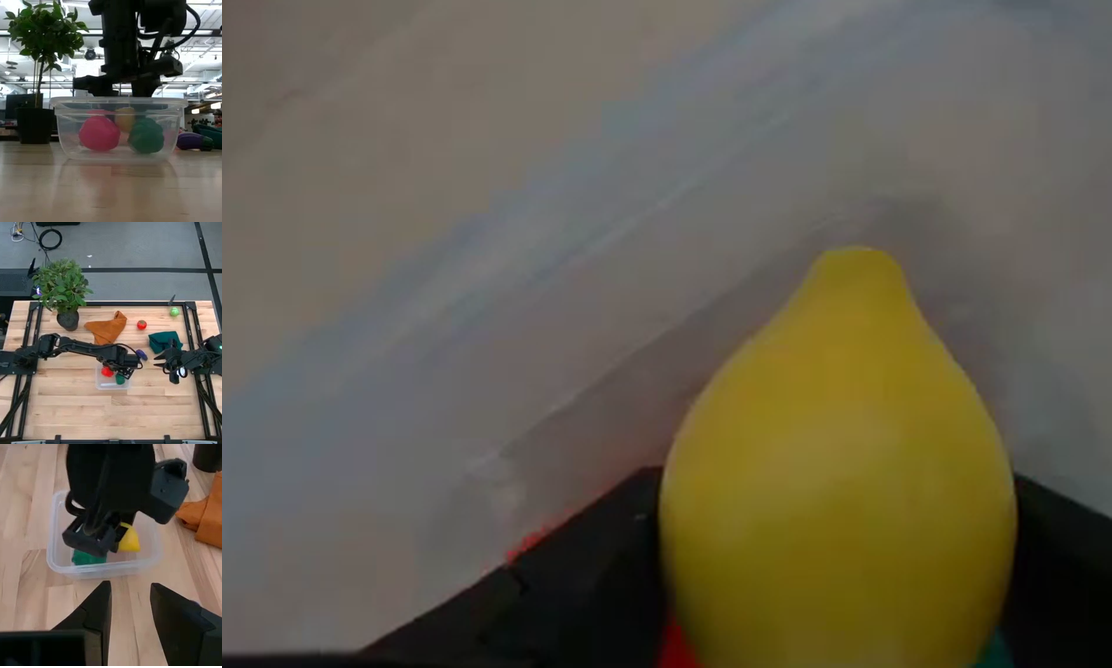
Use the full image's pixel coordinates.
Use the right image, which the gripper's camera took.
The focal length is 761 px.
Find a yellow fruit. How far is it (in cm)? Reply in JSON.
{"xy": [838, 503], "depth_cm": 7.9}
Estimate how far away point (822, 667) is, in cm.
8.0
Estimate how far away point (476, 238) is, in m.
0.136
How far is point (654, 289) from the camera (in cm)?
13.9
